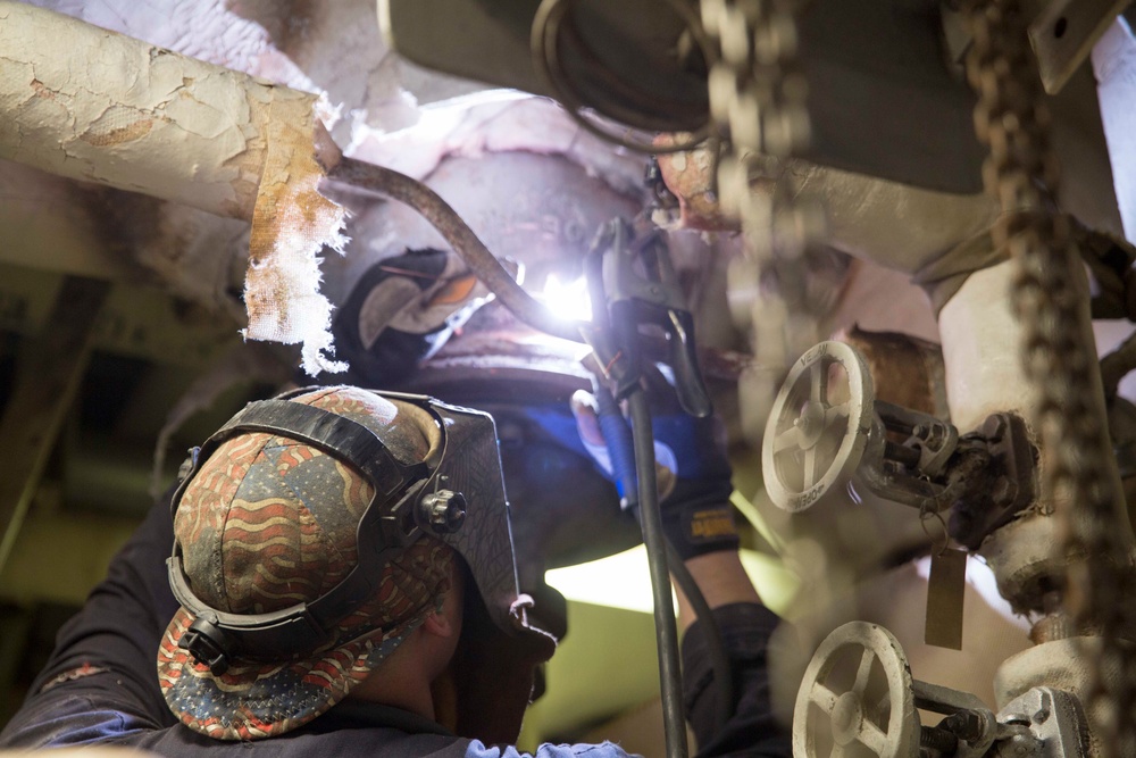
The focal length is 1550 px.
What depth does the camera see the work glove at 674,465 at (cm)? about 142.2 cm
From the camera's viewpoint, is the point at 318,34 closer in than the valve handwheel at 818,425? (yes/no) no
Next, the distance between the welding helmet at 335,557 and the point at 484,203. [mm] about 535 mm
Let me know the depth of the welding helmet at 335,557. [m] about 1.140 m
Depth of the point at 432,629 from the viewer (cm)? about 121.6 cm
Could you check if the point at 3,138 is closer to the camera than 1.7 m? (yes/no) yes
